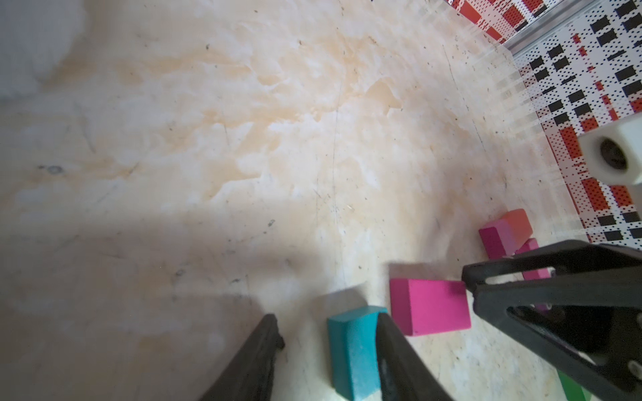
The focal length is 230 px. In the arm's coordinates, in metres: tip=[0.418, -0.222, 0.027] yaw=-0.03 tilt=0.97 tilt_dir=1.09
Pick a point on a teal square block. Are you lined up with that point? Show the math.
Teal square block: at (350, 350)
Going straight down, the gripper lands at: (306, 321)
Error right in the picture ~ 0.015 m
Error up in the picture ~ -0.011 m
Picture right, in the arm's axes = (cos(yaw), sin(yaw)) = (cos(-0.03), sin(-0.03)) = (1.000, -0.030)
Picture up, in the arm's axes = (-sin(yaw), cos(yaw)) = (0.030, 1.000)
Move = error right * picture right + error up * picture up = 0.015 * (1.000, -0.030) + (-0.011) * (0.030, 1.000) = (0.015, -0.011) m
Goal = tip + move = (0.418, -0.222) + (0.015, -0.011) = (0.433, -0.233) m
Distance to move = sqrt(0.015**2 + (-0.011)**2) = 0.019 m
Lined up (within 0.02 m)? 0.019 < 0.02, so yes
